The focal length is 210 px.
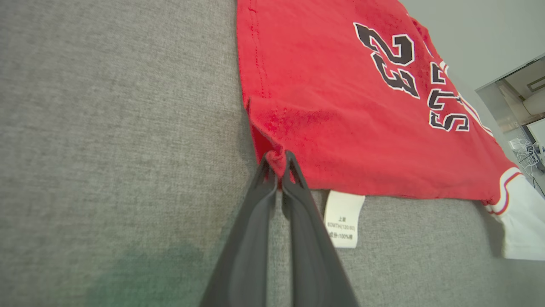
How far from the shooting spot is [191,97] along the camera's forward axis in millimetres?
108

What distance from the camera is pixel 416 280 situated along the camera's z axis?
0.138 meters

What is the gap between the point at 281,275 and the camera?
0.098m

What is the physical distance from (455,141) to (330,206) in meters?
0.211

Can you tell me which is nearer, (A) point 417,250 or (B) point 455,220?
(A) point 417,250

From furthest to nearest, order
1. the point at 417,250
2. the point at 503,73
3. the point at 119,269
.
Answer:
the point at 503,73 → the point at 417,250 → the point at 119,269

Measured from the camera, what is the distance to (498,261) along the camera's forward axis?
0.674 ft

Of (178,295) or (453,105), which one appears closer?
(178,295)

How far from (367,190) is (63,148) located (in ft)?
0.531

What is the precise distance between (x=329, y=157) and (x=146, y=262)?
0.345 feet

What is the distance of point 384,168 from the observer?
0.146 metres

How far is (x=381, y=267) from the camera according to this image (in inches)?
5.01

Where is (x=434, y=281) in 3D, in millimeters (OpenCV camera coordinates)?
(120, 100, 147)

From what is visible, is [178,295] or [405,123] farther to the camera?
[405,123]

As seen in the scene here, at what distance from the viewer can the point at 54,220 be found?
2.73 inches

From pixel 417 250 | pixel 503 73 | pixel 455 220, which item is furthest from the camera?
pixel 503 73

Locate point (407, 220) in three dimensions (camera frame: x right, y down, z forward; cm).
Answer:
(10.0, 5.4, 15.2)

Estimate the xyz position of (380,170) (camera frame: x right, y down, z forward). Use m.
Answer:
(0.076, 0.016, 0.145)

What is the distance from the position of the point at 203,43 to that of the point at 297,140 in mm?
82

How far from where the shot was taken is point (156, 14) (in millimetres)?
118

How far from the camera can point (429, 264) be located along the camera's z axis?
149mm

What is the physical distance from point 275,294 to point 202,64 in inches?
4.93

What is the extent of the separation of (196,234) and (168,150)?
0.039 metres
